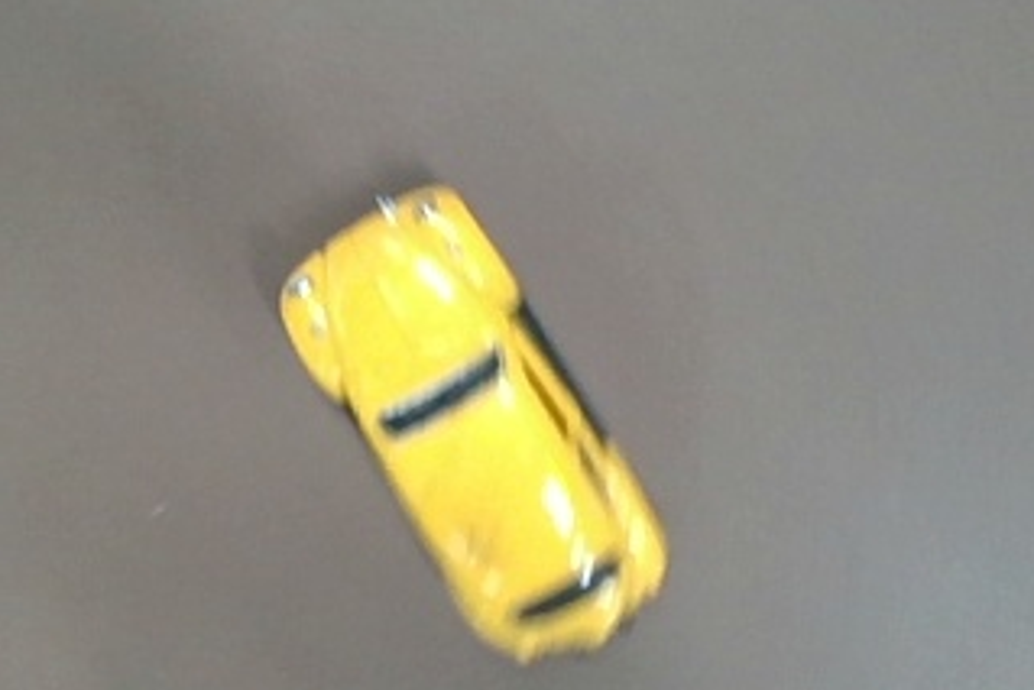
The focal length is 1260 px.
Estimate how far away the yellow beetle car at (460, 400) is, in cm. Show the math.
Actual size ≈ 10.5 cm
Edge pixels: (347, 224), (611, 636)
Size in pixels = sqrt((611 - 347)^2 + (636 - 224)^2) = 489 px
Depth = focal length * actual size / size in pixels = 1260 * 10.5 / 489 = 27.1 cm
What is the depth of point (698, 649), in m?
0.289
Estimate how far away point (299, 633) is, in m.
0.295
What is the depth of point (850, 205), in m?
0.269
